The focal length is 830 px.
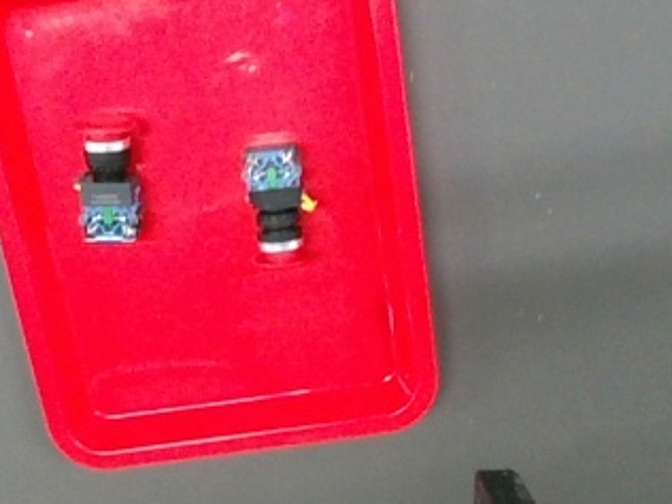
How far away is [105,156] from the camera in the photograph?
49.9 centimetres

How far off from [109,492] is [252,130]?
0.29m

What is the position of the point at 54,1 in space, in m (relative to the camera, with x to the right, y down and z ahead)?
(-0.175, -0.155, 0.494)

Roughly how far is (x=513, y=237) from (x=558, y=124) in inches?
3.12

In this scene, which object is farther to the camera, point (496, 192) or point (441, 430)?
point (441, 430)

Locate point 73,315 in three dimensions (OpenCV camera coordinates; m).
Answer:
(-0.180, 0.044, 0.559)

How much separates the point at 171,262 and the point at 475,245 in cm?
20.4

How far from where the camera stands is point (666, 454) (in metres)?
0.61

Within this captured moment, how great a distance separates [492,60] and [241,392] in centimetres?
28.1

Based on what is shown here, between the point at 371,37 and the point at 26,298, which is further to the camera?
the point at 26,298

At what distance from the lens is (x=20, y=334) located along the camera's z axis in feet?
1.85

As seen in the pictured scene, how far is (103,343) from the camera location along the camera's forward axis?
1.857 feet

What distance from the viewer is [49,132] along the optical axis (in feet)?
1.71

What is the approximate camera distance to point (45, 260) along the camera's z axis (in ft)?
1.77

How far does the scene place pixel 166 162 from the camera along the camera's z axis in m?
0.53

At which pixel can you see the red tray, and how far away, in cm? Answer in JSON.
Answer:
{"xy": [188, 188], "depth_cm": 53.6}

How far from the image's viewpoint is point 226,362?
1.884 feet

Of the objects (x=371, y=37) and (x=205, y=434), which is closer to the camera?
(x=371, y=37)
